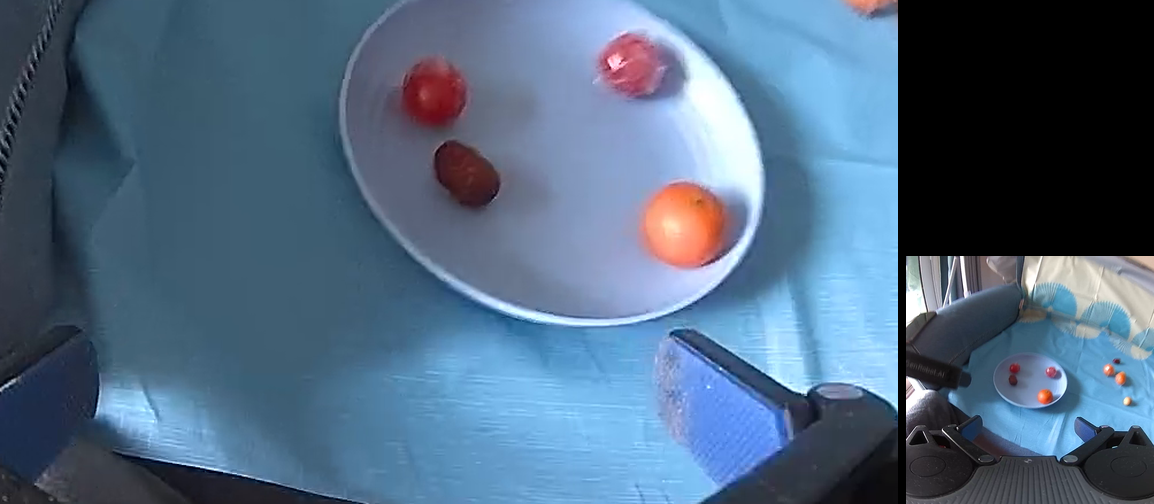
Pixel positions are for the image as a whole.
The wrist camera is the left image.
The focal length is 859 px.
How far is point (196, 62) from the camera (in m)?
0.406
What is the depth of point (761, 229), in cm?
38.5
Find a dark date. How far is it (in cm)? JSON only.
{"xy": [466, 172], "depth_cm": 36.5}
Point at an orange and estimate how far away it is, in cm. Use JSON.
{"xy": [686, 222], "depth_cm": 34.8}
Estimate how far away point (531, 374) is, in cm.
33.0
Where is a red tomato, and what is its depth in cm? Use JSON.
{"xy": [435, 92], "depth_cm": 38.5}
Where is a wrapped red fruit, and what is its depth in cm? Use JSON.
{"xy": [634, 63], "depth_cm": 41.1}
